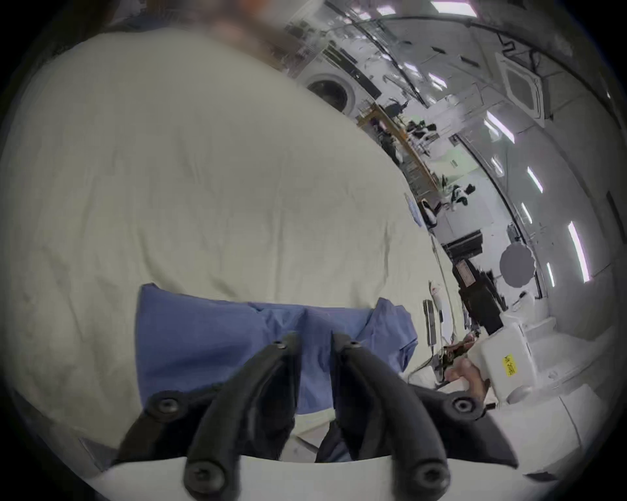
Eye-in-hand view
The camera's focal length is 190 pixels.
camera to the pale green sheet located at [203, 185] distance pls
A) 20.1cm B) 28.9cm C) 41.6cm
A)
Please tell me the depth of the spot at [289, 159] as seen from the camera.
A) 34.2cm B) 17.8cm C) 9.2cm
A)
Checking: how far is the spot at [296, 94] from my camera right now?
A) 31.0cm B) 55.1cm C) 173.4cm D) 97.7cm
B)
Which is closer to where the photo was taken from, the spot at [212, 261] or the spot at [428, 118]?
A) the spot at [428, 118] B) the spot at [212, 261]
B)
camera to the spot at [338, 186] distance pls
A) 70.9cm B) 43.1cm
B)
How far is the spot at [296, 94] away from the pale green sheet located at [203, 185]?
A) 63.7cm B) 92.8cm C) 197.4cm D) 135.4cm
A)
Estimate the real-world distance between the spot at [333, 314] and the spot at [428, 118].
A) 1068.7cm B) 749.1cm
B)
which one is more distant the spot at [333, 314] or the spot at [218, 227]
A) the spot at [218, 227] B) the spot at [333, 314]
B)
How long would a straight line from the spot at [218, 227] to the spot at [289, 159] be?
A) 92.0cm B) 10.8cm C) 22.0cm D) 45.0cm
C)
